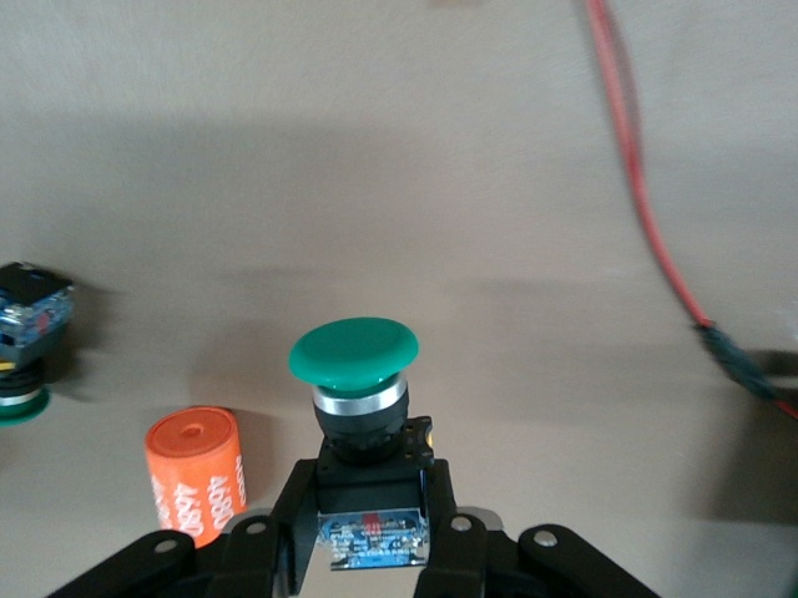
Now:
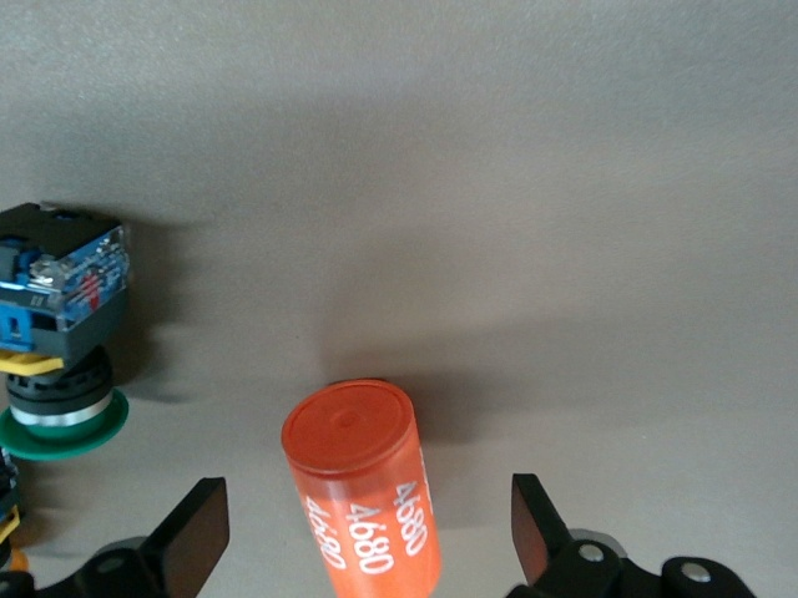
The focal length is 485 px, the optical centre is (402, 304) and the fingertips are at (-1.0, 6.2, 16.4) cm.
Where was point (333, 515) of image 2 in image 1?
[168, 491]
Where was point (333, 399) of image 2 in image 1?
[187, 417]
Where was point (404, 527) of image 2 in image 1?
[214, 507]
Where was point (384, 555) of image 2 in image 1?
[197, 523]
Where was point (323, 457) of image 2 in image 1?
[168, 453]
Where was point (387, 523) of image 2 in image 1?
[200, 501]
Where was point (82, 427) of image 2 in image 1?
[14, 408]
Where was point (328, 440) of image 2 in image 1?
[175, 443]
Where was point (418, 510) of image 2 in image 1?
[227, 497]
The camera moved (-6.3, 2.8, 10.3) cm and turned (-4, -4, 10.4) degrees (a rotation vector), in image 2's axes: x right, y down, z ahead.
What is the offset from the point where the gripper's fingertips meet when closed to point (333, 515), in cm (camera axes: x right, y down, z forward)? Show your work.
Same point in image 1: (168, 491)
Lens distortion: small
With the camera's turn undone = (168, 491) rotated by (4, 4, -10.4) degrees = (246, 482)
Parallax in x = 246 - 333 = -87 px
Pixels from centre = 246 - 402 = -156 px
Depth = (focal length × move right - pixels from centre × move ahead) / parallax = (485 × (-6.3) - (-156) × 10.3) / (-87) = (-3055.5 - (-1606.8)) / (-87) = -1448.7 / (-87) = 16.7 cm
Right of the camera = (x - centre x) × depth / focal length = (333 - 402) × 16.7 / 485 = -2.4 cm
Down from the camera = (y - centre y) × depth / focal length = (515 - 304) × 16.7 / 485 = 7.3 cm
Offset = (right, down, depth) - fingertips = (-2.4, 7.3, 16.7) - (-1.0, 6.2, 16.4) = (-1.4, 1.1, 0.3) cm
Between the fingers? maybe
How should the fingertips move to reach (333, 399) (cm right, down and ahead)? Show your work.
Same point in image 1: (187, 417)
Lens distortion: small
With the camera's turn undone = (187, 417) rotated by (4, 4, -10.4) degrees = (249, 412)
Parallax in x = 249 - 333 = -84 px
Pixels from centre = 249 - 402 = -153 px
Depth = (focal length × move right - pixels from centre × move ahead) / parallax = (485 × (-6.3) - (-153) × 10.3) / (-84) = (-3055.5 - (-1575.9)) / (-84) = -1479.6 / (-84) = 17.6 cm
Right of the camera = (x - centre x) × depth / focal length = (333 - 402) × 17.6 / 485 = -2.5 cm
Down from the camera = (y - centre y) × depth / focal length = (399 - 304) × 17.6 / 485 = 3.4 cm
Offset = (right, down, depth) - fingertips = (-2.5, 3.4, 17.6) - (-1.0, 6.2, 16.4) = (-1.5, -2.8, 1.2) cm
Between the fingers? no
